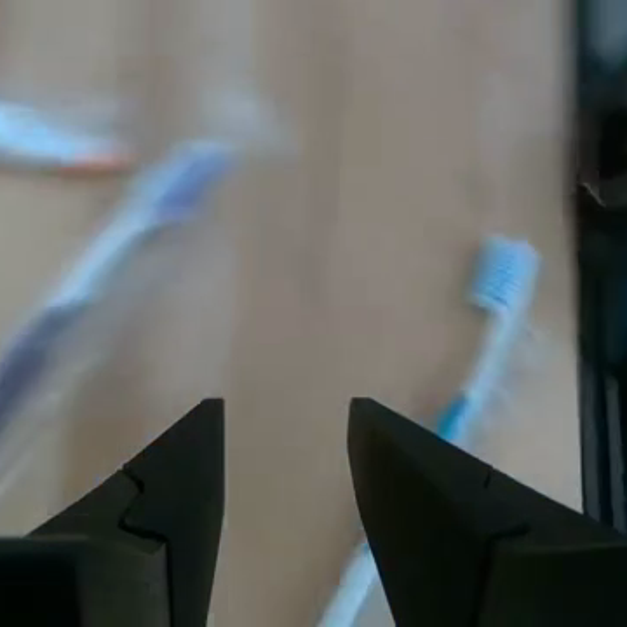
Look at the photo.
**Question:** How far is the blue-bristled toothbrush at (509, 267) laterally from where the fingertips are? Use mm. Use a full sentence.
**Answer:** Laterally, the blue-bristled toothbrush at (509, 267) lies away from the gripper tips by 96 mm right.

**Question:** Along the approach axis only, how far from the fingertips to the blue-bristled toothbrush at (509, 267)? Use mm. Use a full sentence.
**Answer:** For the fingertips to be even with the blue-bristled toothbrush at (509, 267), the arm must advance 114 mm.

